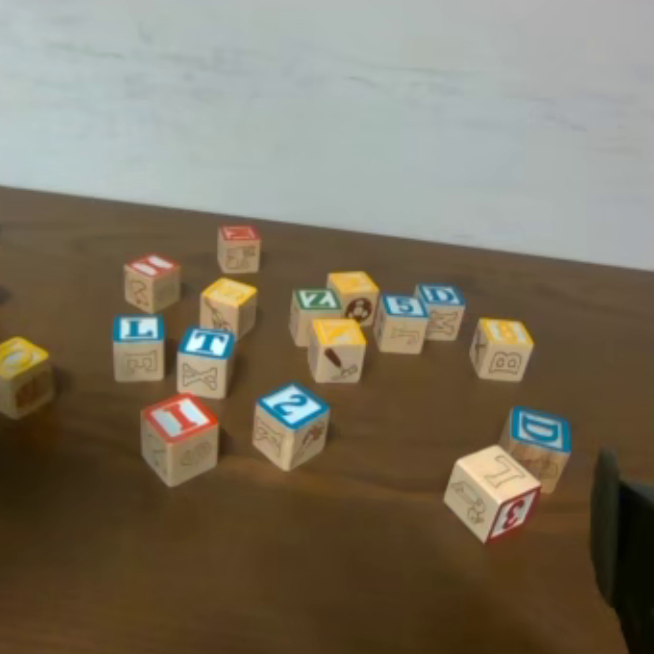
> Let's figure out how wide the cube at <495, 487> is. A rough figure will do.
4 cm
